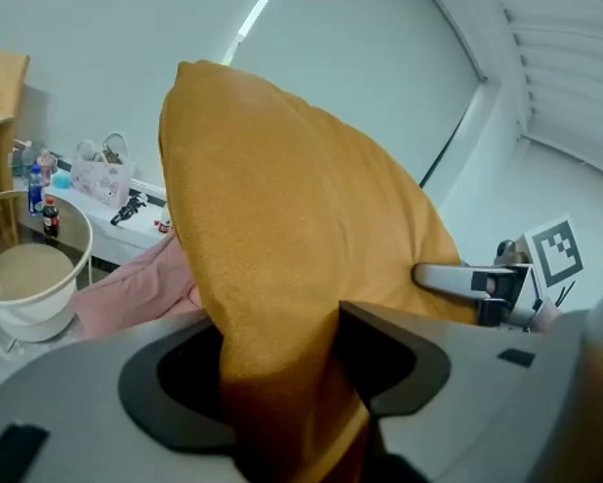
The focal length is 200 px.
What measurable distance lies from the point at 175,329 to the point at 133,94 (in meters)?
1.140

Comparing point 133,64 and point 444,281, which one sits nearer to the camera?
point 444,281

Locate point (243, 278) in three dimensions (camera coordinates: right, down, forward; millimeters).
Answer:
(-21, 14, 70)

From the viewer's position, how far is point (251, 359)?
67 mm

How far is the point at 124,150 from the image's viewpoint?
0.720m

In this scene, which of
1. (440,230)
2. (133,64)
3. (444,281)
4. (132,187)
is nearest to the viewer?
(444,281)

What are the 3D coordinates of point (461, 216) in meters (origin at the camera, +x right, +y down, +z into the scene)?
(1.682, -0.212, 1.777)

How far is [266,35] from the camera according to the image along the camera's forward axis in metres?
0.603

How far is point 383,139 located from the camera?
3.983 feet

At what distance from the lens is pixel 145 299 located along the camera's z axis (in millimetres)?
448

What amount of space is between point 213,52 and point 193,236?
1.050m

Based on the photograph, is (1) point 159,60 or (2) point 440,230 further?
(1) point 159,60

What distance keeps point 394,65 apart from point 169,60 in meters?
1.295

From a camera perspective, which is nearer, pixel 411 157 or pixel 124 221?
pixel 124 221

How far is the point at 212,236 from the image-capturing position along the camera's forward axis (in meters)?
0.069

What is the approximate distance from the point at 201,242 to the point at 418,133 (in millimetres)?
1785

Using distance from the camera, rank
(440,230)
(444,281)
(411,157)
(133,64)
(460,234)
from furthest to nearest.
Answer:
(460,234) > (411,157) > (133,64) > (440,230) > (444,281)

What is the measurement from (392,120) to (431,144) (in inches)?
22.66

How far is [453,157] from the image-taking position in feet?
4.824

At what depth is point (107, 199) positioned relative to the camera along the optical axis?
0.698m

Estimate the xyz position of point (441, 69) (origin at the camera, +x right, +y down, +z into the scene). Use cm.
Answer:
(114.3, -126.6, 101.3)

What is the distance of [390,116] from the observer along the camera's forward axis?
112.4cm

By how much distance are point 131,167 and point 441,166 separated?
236.6 centimetres
